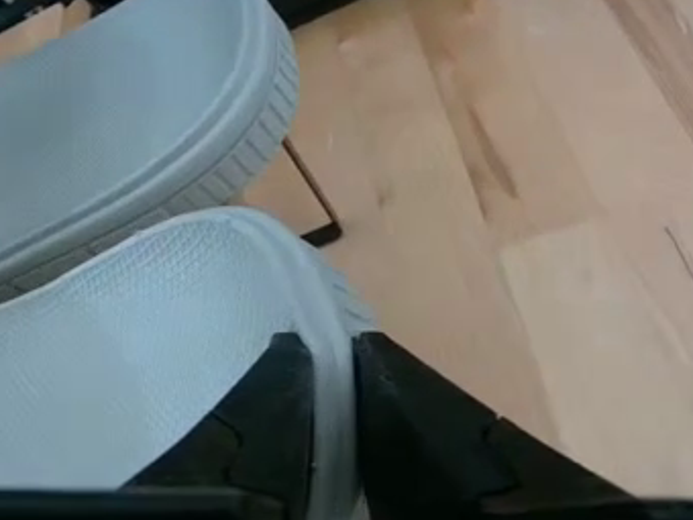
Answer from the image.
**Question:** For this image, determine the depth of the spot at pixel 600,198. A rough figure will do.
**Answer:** 30 centimetres

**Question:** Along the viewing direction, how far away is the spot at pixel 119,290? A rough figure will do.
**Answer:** 14 centimetres

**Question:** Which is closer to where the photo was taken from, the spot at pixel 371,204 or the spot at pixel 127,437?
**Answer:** The spot at pixel 127,437

